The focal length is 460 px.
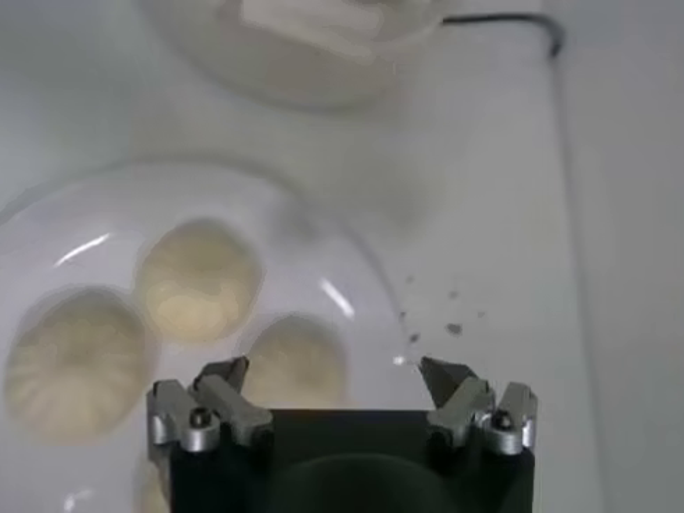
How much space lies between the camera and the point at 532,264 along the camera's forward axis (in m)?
0.409

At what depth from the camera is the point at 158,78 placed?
0.337 m

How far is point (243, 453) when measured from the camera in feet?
0.457

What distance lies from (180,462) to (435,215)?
30.1 centimetres

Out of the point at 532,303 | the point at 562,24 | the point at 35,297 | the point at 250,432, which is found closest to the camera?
the point at 250,432

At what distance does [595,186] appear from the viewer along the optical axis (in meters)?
0.444

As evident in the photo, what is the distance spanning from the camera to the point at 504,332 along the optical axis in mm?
389

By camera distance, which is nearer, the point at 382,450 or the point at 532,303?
the point at 382,450

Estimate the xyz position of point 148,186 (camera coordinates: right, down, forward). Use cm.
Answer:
(-13.3, -4.8, 30.4)

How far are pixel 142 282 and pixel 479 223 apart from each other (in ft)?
0.906

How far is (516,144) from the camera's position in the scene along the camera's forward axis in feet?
1.400

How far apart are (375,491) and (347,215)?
0.251m

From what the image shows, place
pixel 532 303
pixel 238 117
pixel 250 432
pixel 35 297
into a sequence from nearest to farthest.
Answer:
pixel 250 432 < pixel 35 297 < pixel 238 117 < pixel 532 303

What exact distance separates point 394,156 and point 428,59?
0.103m

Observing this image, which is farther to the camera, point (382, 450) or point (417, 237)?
point (417, 237)

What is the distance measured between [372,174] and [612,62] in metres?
0.301

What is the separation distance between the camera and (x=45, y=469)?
0.268m

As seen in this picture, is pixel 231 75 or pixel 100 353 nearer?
pixel 100 353

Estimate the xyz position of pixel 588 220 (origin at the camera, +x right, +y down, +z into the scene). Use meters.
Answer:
(0.227, -0.033, 0.435)

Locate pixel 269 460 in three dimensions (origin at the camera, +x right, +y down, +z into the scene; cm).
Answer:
(-2.2, 6.2, 13.6)

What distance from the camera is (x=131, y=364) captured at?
0.964ft

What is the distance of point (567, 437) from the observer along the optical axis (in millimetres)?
388

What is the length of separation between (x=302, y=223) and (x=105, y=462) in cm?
20.7
